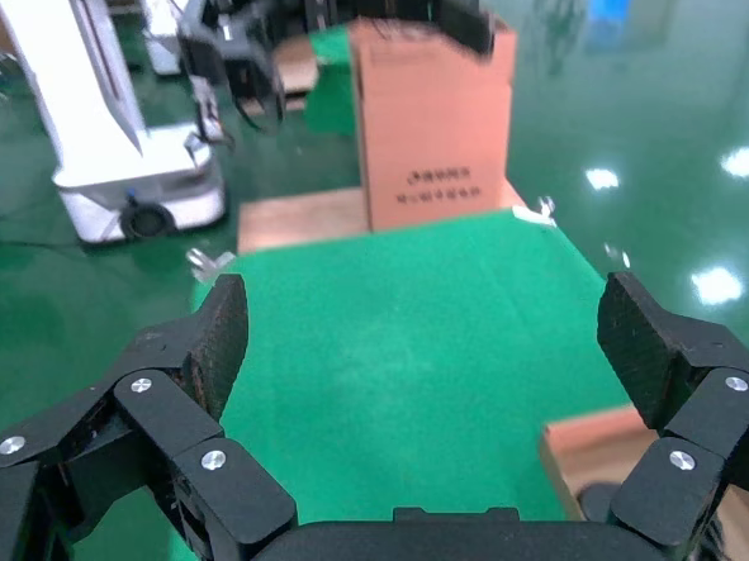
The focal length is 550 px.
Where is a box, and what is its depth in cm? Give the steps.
Pixel: (430, 91)
Endpoints: (356, 126), (508, 126)
Apparent size = 508 - 356 = 152 px
True size ≈ 40.4 cm
Depth = focal length · true size / apparent size = 550 · 40.4 / 152 = 146.2 cm
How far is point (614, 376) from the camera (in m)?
0.66
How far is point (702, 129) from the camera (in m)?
2.34
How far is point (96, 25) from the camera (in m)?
1.87
